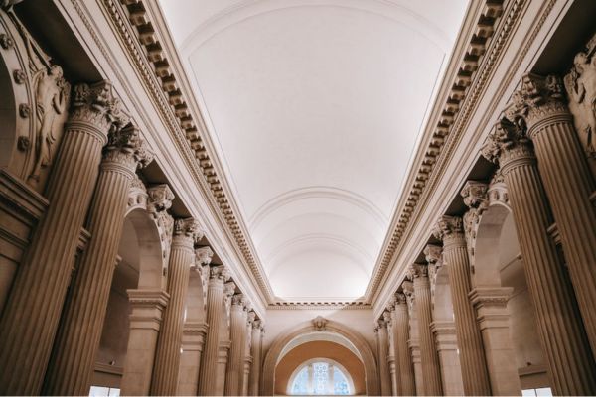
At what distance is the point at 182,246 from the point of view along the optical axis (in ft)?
34.8

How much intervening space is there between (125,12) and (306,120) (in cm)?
810

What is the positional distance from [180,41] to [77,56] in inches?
145

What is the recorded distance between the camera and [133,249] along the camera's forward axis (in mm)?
14344

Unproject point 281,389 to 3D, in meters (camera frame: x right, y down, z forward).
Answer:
(-1.13, 13.13, 30.67)

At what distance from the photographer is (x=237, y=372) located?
16.5 metres

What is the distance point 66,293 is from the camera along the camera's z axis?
6043mm

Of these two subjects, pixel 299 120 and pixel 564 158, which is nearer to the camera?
pixel 564 158

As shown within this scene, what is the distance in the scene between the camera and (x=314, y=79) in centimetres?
1262

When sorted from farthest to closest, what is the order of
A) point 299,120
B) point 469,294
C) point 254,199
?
point 254,199 → point 299,120 → point 469,294

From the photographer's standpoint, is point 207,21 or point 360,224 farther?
point 360,224

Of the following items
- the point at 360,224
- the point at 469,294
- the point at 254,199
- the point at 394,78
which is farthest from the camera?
the point at 360,224

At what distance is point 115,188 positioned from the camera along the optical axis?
6980 mm

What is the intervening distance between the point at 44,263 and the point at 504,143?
22.6 ft

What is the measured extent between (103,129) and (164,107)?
2.25 metres

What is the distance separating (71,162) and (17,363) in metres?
2.56

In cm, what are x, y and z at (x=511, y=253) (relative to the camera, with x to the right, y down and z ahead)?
(675, 175, 1415)

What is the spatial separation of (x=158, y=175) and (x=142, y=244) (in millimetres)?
1715

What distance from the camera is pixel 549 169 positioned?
605 cm

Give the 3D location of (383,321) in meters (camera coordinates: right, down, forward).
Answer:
(4.18, 5.97, 21.75)

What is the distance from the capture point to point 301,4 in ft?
34.3

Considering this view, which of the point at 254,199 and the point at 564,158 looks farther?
the point at 254,199

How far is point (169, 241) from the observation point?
10.4 meters
